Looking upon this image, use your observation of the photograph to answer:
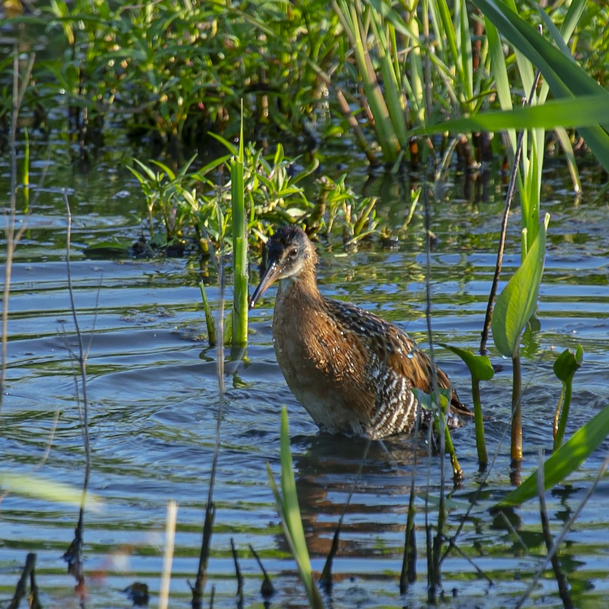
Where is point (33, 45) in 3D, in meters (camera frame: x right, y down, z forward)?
(-2.84, -2.72, 22.37)

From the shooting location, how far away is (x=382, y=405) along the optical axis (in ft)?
30.6

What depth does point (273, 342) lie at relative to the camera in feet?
30.8

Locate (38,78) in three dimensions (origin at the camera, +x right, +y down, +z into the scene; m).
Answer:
(-2.46, -2.09, 19.70)

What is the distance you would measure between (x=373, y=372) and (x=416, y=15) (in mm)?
6976

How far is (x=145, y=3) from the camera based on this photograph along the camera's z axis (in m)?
15.9

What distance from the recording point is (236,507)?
7223 millimetres

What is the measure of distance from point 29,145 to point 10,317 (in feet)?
23.3

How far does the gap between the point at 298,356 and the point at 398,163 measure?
688 cm

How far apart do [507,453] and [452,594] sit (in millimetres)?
2697

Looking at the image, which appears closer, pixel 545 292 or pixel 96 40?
pixel 545 292

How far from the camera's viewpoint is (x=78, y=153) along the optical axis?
18.0 m

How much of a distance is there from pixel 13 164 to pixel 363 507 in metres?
1.81

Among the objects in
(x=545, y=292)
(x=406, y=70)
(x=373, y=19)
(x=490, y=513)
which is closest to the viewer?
(x=490, y=513)

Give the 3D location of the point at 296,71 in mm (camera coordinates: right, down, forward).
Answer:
(-64, -1786, 16344)

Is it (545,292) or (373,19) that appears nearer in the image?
(545,292)

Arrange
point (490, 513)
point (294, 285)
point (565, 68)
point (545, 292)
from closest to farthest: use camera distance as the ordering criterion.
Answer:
point (565, 68), point (490, 513), point (294, 285), point (545, 292)

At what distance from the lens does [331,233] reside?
14.2 m

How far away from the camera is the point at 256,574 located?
609cm

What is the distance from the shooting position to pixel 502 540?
660 cm

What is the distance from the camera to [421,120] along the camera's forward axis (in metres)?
15.5

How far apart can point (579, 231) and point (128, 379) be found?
494cm

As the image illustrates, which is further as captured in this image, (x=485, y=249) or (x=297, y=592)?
(x=485, y=249)
